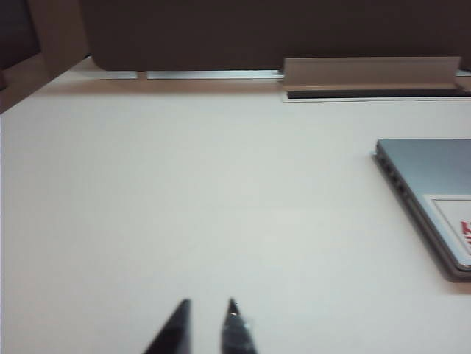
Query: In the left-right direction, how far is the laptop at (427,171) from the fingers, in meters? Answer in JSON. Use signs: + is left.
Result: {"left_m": -0.219}
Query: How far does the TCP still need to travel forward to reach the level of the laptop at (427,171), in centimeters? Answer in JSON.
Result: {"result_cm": 27.7}
